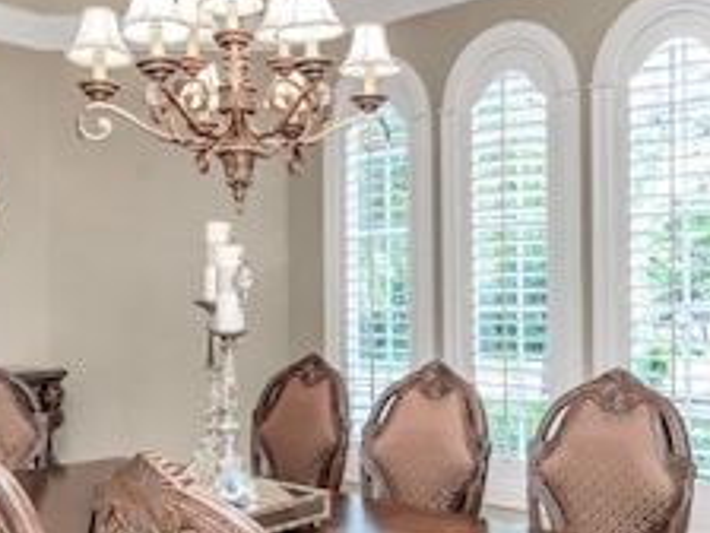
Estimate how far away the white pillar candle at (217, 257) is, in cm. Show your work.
Edge pixels: (224, 220), (218, 303)
Real size ~ 21.6 cm
Size in pixels = sqrt((224 - 218)**2 + (303 - 220)**2) = 83 px
Focal length ~ 960 px
Depth = focal length * real size / size in pixels = 960 * 21.6 / 83 = 249.8 cm
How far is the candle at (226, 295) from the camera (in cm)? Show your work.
Edge pixels: (228, 244), (228, 336)
Real size ~ 23.8 cm
Size in pixels = 336 - 244 = 92 px
Depth = focal length * real size / size in pixels = 960 * 23.8 / 92 = 248.3 cm
